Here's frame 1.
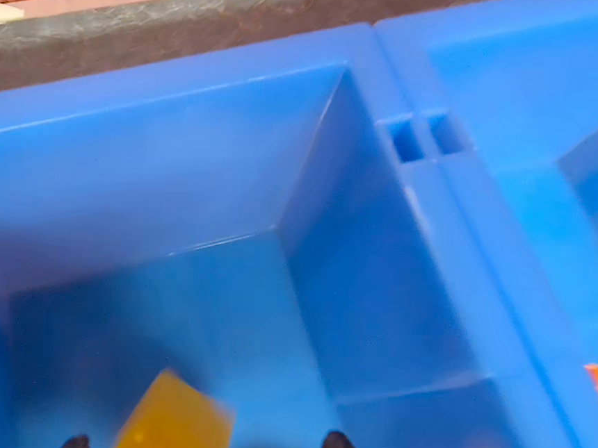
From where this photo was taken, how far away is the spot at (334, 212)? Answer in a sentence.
Its depth is about 0.158 metres.
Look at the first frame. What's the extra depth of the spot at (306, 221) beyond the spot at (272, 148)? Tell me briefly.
Close to 0.031 metres.
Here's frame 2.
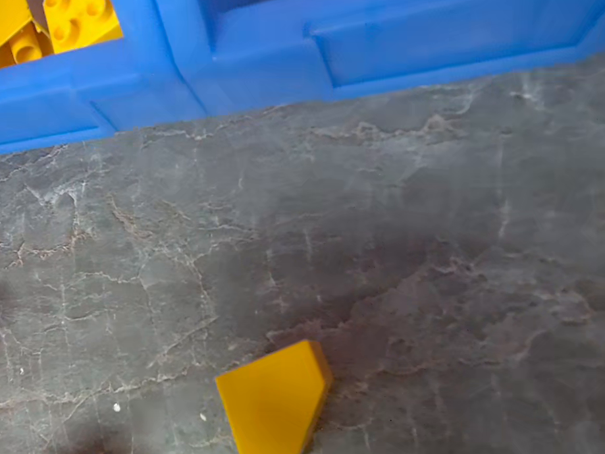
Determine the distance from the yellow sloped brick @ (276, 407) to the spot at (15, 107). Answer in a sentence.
They're about 0.138 metres apart.
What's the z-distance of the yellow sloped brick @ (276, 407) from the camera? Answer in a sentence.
I'd say 0.131 metres.
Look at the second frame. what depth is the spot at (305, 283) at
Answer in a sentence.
Its depth is about 0.170 metres.
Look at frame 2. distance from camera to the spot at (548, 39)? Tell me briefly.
Approximately 0.146 metres.
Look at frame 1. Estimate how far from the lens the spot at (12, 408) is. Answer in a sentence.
I'd estimate 0.172 metres.
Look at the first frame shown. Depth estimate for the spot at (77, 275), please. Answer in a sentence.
The camera is 0.189 metres from the spot at (77, 275).
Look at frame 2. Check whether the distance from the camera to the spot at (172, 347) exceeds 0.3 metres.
no
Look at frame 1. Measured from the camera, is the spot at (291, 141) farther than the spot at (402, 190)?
yes
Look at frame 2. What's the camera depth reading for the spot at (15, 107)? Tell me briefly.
0.150 metres, roughly.
